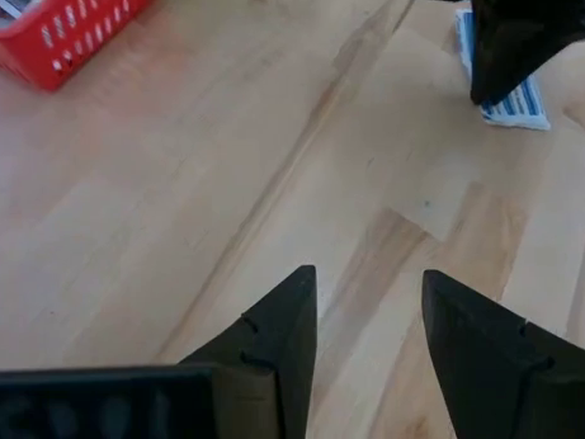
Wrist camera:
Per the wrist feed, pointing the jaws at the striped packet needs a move up.
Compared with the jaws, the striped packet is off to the right.
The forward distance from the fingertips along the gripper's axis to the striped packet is 0.188 m.
